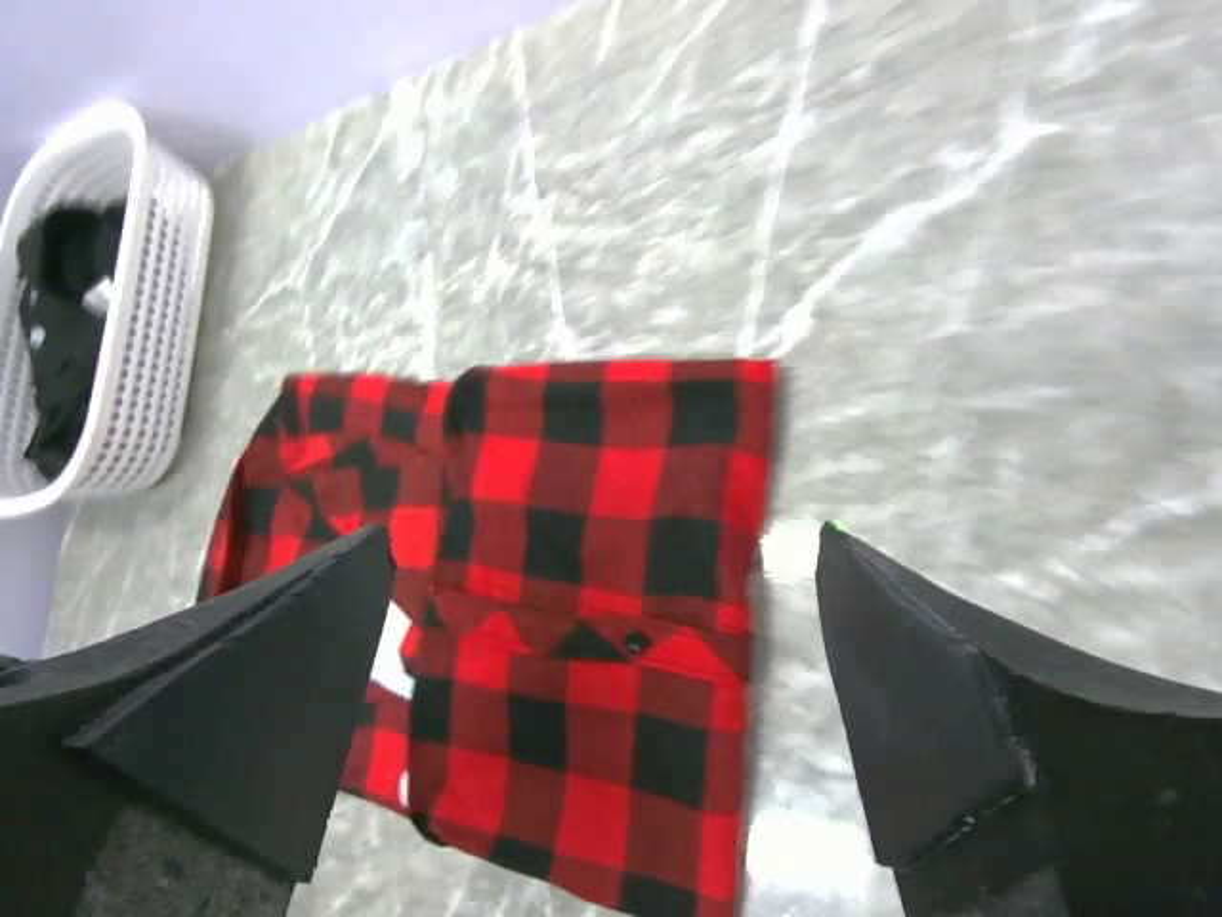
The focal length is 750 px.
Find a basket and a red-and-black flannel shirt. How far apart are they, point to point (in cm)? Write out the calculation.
Basket: pixel (100, 161), depth ≈ 68.6 cm
Red-and-black flannel shirt: pixel (569, 507), depth ≈ 41.8 cm
Gap across the image ≈ 54.6 cm
Depth gap = 68.6 − 41.8 = 26.8 cm
Straight-line distance = √(gap across the image² + depth gap²) = √(54.6² + 26.8²) = 60.8 cm
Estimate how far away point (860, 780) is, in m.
0.12
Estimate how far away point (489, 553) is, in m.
0.44
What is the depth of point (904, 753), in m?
0.10
